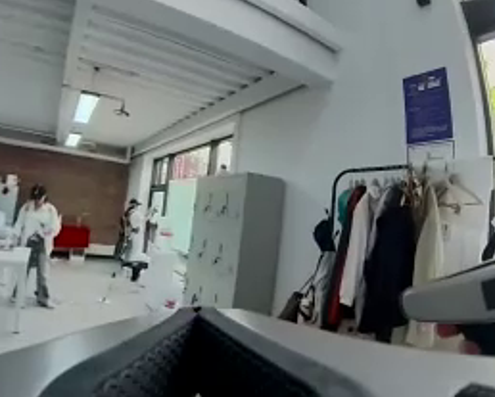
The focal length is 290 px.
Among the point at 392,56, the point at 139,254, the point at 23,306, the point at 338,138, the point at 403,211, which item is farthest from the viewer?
the point at 139,254

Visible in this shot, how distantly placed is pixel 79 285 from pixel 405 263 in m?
4.512

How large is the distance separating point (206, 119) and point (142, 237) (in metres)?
2.761

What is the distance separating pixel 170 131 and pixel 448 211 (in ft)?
13.492

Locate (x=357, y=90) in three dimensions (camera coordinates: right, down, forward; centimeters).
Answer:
(87.4, -80.8, 213.9)

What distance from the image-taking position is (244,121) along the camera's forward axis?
326.4 centimetres

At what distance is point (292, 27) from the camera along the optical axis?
205.1 centimetres

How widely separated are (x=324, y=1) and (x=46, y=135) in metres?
5.349

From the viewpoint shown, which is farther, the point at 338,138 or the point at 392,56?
the point at 338,138

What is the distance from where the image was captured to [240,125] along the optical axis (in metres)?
3.332

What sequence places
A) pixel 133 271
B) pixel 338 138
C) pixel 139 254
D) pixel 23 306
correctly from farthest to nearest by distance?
pixel 139 254 → pixel 133 271 → pixel 23 306 → pixel 338 138

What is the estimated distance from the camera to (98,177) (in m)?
5.303

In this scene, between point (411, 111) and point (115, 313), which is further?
point (115, 313)

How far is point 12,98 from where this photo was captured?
341.2 centimetres

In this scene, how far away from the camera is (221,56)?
2.492 meters

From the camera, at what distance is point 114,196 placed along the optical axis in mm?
5533

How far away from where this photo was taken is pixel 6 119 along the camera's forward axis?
164.71 inches

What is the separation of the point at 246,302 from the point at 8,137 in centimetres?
542.1

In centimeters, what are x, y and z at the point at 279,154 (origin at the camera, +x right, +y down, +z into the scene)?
(30.8, -41.8, 277.2)

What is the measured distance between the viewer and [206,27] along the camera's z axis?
1.689 m

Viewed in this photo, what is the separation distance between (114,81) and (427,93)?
3113mm

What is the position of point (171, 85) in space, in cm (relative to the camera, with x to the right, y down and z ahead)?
(-85.6, -131.9, 311.3)
